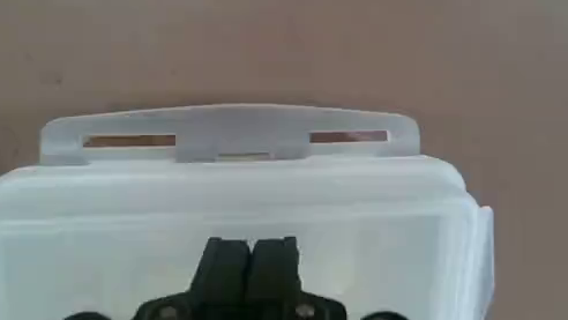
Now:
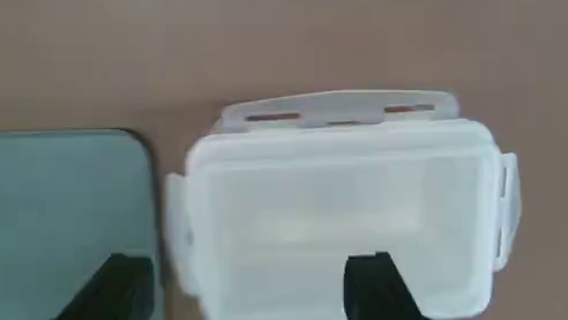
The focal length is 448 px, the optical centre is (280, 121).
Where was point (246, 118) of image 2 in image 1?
[85, 140]
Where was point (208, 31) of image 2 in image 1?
[64, 6]
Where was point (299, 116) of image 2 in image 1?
[175, 140]
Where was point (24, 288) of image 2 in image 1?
out of view
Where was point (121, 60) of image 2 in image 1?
out of view
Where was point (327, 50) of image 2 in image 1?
[238, 48]
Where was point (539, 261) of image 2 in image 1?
out of view
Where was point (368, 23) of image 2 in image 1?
[297, 16]
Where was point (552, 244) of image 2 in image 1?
[507, 309]
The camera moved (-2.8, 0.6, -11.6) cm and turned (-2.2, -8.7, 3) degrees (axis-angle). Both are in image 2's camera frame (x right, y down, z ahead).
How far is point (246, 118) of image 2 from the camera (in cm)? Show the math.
Match in image 1: (85, 140)
Lens distortion: small
Corrected for the turn = (85, 140) rotated by (2.2, 8.7, -3) degrees = (162, 130)
Shift in x = 162 − 246 = -84 px
Pixels from centre = 162 − 280 = -118 px
Depth = (focal length × move right − pixels from centre × move ahead) ÷ shift = (448 × (-2.8) − (-118) × (-11.6)) ÷ (-84) = (-1254.4 − 1368.8) ÷ (-84) = -2623.2 ÷ (-84) = 31.2 cm
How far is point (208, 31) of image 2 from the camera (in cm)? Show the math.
Match in image 1: (64, 6)
Lens distortion: small
Corrected for the turn = (64, 6) rotated by (2.2, 8.7, -3) degrees = (135, 4)
Shift in x = 135 − 208 = -73 px
Pixels from centre = 135 − 280 = -145 px
Depth = (focal length × move right − pixels from centre × move ahead) ÷ shift = (448 × (-2.8) − (-145) × (-11.6)) ÷ (-73) = (-1254.4 − 1682) ÷ (-73) = -2936.4 ÷ (-73) = 40.2 cm
